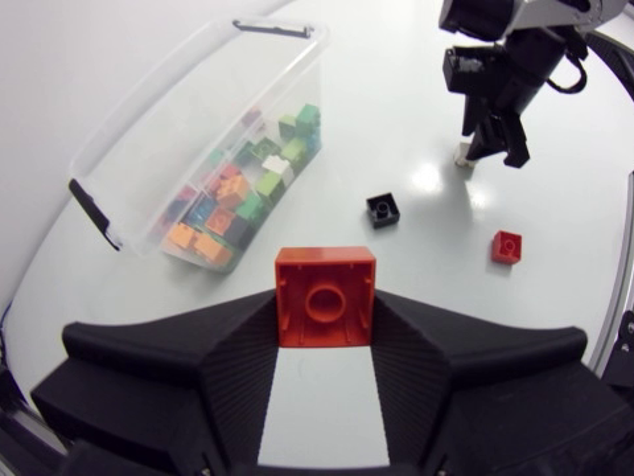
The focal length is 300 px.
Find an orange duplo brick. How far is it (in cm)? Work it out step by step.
Position in the image: (324, 275)
Endpoints: (325, 247), (325, 347)
Size in the image = 347 − 247 = 100 px
Real size ≈ 3.5 cm
Distance from the camera = focal length × real size ÷ size in the image = 300 × 3.5 ÷ 100 = 10.5 cm
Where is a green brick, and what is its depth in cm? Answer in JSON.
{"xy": [271, 184], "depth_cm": 33.9}
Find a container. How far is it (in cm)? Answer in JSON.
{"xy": [252, 120], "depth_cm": 22.5}
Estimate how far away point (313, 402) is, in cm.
27.4
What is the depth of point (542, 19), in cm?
15.2
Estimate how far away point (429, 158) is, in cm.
38.3
